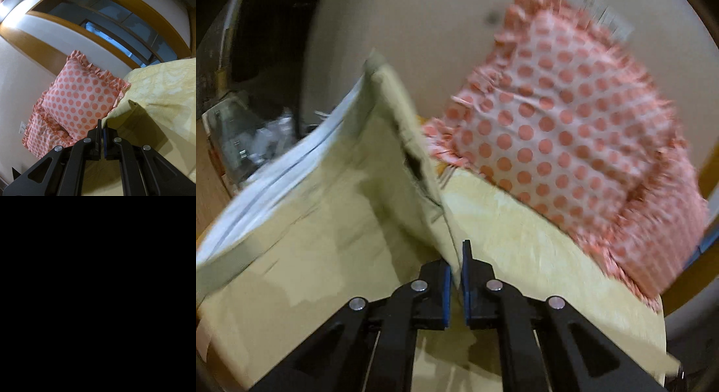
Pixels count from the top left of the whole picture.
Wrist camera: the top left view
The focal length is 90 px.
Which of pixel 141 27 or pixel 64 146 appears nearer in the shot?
pixel 64 146

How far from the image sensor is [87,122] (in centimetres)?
43.3

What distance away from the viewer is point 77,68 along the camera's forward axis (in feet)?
1.490

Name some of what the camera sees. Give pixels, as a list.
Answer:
- wooden-framed window (117, 37)
- pants (125, 114)
- yellow patterned bedspread (178, 90)

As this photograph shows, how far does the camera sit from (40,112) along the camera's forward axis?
558 mm

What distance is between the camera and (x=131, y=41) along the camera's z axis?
1.365 meters

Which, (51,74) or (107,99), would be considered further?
(51,74)

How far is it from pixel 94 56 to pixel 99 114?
15.71 inches

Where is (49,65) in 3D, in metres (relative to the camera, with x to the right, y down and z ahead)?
(-0.362, -0.235, 0.585)

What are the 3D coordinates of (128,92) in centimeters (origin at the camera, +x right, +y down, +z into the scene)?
(12.7, -2.2, 37.2)

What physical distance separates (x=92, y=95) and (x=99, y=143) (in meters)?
0.332

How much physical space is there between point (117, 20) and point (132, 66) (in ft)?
4.039

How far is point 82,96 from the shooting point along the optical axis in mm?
416

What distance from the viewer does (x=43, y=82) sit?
0.597 m

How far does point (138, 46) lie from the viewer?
1383 mm

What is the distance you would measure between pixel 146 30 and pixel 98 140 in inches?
72.85

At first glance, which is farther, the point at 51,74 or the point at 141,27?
the point at 141,27

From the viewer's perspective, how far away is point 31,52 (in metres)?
0.566
